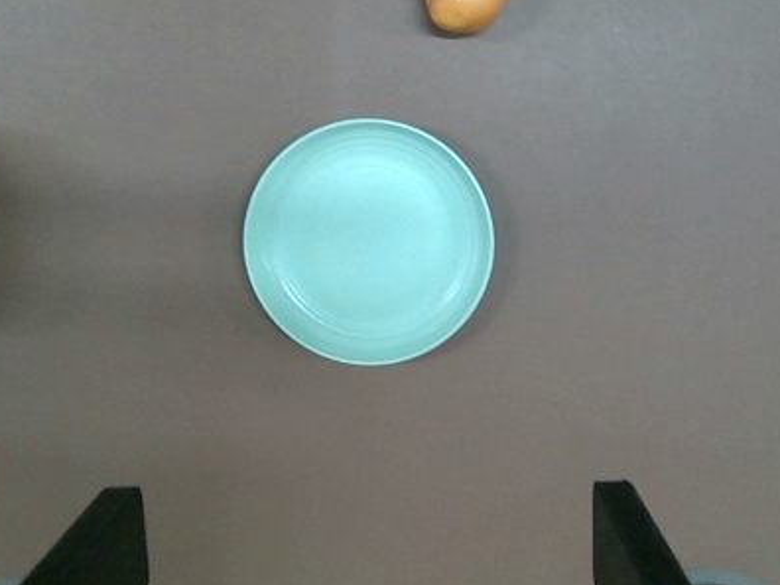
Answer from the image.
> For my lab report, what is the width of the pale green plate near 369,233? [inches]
7.7 inches
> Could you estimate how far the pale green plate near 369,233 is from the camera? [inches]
24.3 inches
